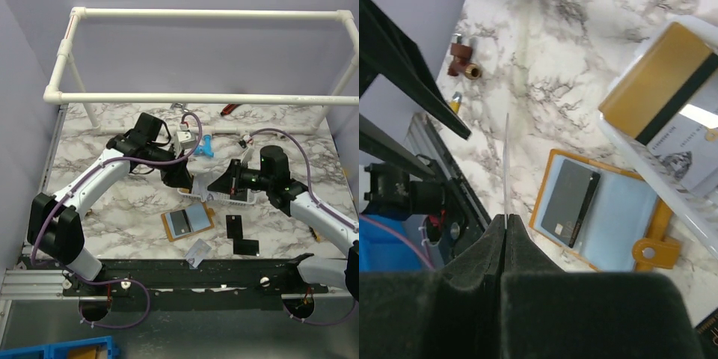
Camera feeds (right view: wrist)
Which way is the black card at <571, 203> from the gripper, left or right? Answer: right
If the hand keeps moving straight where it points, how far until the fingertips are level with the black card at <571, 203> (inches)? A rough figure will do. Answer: around 4 in
